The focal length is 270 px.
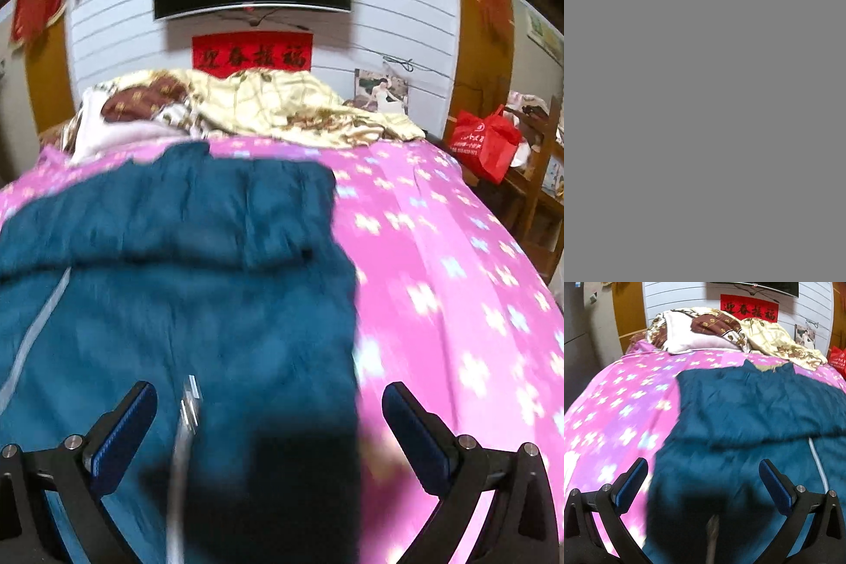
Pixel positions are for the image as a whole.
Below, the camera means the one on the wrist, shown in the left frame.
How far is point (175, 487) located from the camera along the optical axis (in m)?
0.105

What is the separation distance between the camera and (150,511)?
91 mm

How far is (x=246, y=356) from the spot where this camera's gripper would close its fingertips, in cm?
4.2

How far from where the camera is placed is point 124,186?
238mm

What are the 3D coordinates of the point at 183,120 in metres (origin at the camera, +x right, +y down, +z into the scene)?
(-0.278, -0.485, 0.647)

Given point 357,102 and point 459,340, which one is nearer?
point 459,340

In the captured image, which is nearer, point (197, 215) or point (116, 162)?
point (197, 215)

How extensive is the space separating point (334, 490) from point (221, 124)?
2.638 feet

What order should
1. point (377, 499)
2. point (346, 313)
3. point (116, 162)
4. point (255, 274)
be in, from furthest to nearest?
point (116, 162) → point (255, 274) → point (346, 313) → point (377, 499)

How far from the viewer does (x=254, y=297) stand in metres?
0.199

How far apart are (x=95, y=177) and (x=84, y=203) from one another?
0.206ft

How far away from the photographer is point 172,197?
232mm

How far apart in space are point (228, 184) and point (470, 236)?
377mm

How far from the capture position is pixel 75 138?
0.673 m

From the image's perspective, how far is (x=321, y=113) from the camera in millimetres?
750

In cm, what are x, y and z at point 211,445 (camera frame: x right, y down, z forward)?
(-3.9, 9.1, 12.5)

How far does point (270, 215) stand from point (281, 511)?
0.220 meters

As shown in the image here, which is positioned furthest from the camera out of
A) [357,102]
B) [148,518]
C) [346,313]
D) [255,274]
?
[357,102]

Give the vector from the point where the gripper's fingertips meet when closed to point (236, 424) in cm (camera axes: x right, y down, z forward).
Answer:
(-1.9, 3.1, 1.0)

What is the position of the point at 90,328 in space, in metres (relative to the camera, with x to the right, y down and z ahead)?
(-0.149, 0.033, 0.168)

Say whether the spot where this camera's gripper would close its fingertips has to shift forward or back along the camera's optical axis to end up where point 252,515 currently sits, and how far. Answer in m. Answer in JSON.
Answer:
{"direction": "back", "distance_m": 0.027}

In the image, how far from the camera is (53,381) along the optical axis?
0.430ft

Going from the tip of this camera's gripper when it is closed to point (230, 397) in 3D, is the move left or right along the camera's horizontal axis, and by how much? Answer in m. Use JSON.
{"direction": "left", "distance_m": 0.024}

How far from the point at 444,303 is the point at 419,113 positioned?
1.104 metres

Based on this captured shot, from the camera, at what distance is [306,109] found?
0.750 meters

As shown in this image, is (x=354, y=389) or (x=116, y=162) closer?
(x=354, y=389)

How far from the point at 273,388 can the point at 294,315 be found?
5.4 cm
